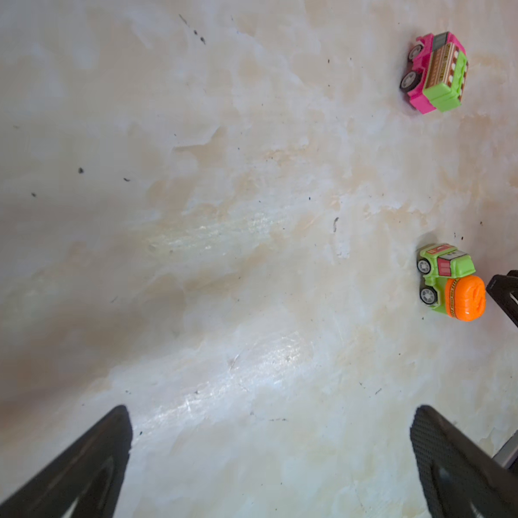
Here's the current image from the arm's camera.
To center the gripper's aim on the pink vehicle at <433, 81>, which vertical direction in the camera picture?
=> Up.
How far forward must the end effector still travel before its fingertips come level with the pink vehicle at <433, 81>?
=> ~0.152 m.
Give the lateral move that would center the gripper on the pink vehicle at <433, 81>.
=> 0.107 m to the right.
